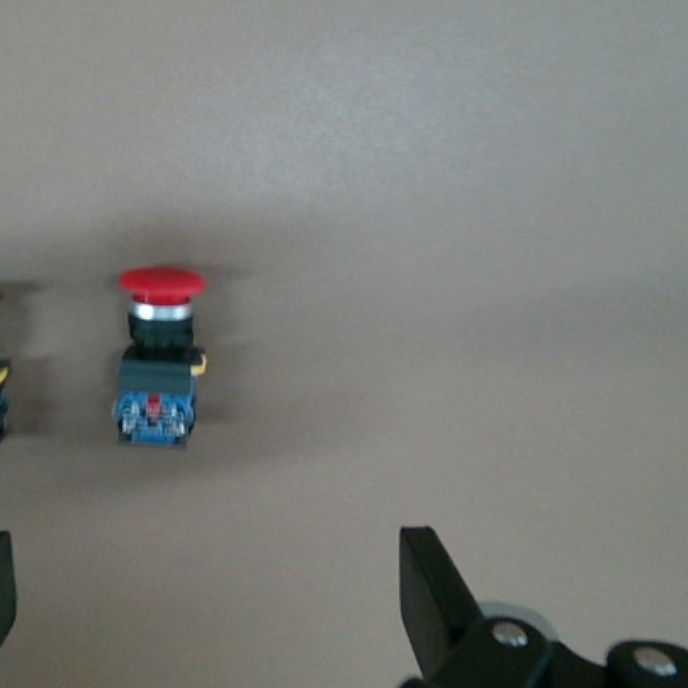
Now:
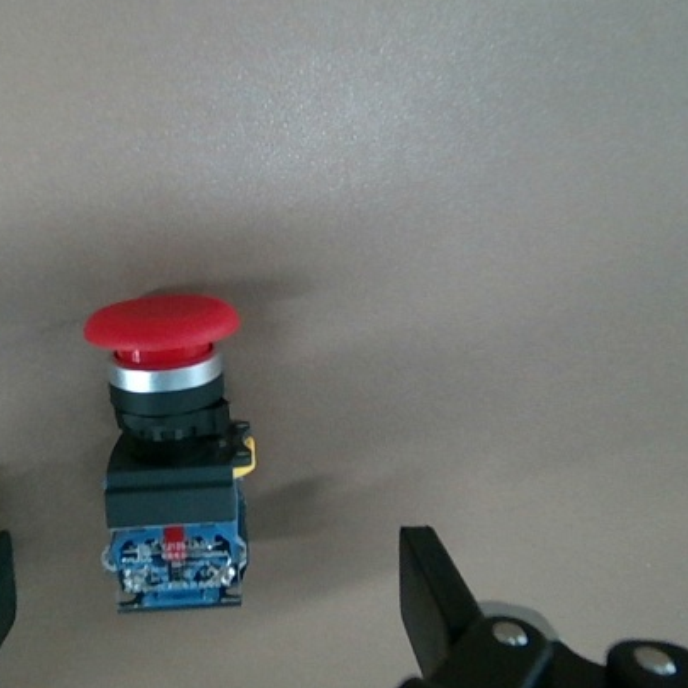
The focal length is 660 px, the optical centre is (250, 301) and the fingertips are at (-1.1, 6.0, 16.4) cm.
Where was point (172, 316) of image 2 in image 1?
[168, 279]
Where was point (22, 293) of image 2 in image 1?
[82, 255]
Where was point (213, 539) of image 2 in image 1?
[175, 405]
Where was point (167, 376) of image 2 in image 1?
[161, 311]
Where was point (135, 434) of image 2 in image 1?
[139, 341]
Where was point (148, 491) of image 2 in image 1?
[143, 373]
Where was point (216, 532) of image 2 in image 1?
[177, 401]
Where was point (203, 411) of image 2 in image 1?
[178, 334]
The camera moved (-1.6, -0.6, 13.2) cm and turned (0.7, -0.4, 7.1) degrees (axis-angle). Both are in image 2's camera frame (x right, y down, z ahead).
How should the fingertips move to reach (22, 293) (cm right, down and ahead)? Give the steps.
Match in image 1: (82, 255)
Lens distortion: small
Corrected for the turn = (82, 255) rotated by (-0.7, 0.4, -7.1) degrees = (83, 284)
Disparity in x = 83 - 22 = 61 px
Pixels from centre = 83 - 250 = -167 px
Depth = (focal length * move right - pixels from centre * move ahead) / disparity = (660 * (-1.6) - (-167) * 13.2) / 61 = (-1056 - (-2204.4)) / 61 = 1148.4 / 61 = 18.8 cm
Right of the camera = (x - centre x) * depth / focal length = (22 - 250) * 18.8 / 660 = -6.5 cm
Down from the camera = (y - centre y) * depth / focal length = (293 - 301) * 18.8 / 660 = -0.2 cm
Offset = (right, down, depth) - fingertips = (-6.5, -0.2, 18.8) - (-1.1, 6.0, 16.4) = (-5.4, -6.2, 2.4) cm
Would the fingertips close on that exact spot? no
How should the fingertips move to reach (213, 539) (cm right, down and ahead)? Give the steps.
Match in image 1: (175, 405)
Lens distortion: small
Corrected for the turn = (175, 405) rotated by (-0.7, 0.4, -7.1) degrees = (193, 421)
Disparity in y = 421 - 539 = -118 px
Pixels from centre = 421 - 301 = 120 px
Depth = (focal length * move down - pixels from centre * move ahead) / disparity = (660 * (-0.6) - 120 * 13.2) / (-118) = (-396 - 1584) / (-118) = -1980 / (-118) = 16.8 cm
Right of the camera = (x - centre x) * depth / focal length = (213 - 250) * 16.8 / 660 = -0.9 cm
Down from the camera = (y - centre y) * depth / focal length = (539 - 301) * 16.8 / 660 = 6.1 cm
Offset = (right, down, depth) - fingertips = (-0.9, 6.1, 16.8) - (-1.1, 6.0, 16.4) = (0.2, 0.1, 0.4) cm
Would the fingertips close on that exact spot? yes
